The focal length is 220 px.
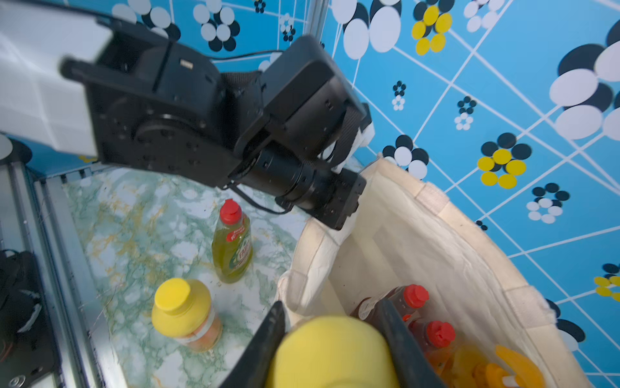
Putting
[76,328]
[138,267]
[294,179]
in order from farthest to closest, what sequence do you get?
[138,267] → [76,328] → [294,179]

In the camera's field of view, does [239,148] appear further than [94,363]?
No

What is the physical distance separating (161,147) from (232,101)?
0.058 metres

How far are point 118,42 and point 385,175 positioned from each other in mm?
329

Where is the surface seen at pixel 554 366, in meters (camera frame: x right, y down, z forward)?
(0.252, 0.180, 0.234)

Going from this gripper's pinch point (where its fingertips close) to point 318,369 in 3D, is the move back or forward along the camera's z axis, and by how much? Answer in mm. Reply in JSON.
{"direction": "back", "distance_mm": 30}

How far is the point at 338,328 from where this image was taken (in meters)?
0.075

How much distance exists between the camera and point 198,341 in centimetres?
28.6

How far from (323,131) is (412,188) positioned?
230 mm

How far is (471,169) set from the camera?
534mm

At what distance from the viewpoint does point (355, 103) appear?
15.9 cm

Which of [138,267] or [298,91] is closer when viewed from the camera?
[298,91]

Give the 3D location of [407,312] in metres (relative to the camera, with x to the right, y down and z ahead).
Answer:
(0.131, 0.176, 0.333)

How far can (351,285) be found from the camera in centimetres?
49.8

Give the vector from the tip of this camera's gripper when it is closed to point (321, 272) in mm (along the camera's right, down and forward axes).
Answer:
(-1, 50, 191)

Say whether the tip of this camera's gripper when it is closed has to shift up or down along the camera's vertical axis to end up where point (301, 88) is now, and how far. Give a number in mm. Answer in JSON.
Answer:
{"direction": "up", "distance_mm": 112}

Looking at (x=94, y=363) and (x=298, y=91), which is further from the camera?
(x=94, y=363)

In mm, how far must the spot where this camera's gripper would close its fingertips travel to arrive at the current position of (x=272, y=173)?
121

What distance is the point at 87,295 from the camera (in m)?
0.361

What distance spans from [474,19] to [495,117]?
0.619 feet

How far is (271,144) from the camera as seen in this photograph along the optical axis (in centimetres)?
17.7

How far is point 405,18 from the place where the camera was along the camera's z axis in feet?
1.689

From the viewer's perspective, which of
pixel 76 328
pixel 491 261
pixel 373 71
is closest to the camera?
pixel 491 261

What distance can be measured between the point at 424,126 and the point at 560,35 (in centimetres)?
26.5

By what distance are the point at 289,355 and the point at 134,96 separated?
0.139 m

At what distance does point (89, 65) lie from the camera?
0.352 ft

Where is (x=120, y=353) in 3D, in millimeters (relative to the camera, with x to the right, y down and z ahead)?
(-312, 235, 334)
